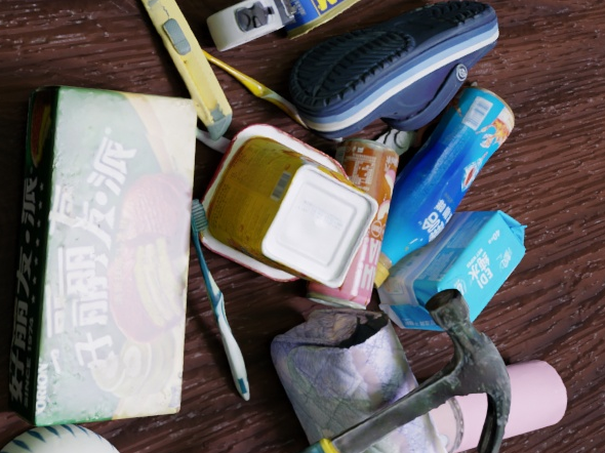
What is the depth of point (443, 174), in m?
0.867
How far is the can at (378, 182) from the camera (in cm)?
84.1
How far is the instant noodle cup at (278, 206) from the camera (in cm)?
75.6
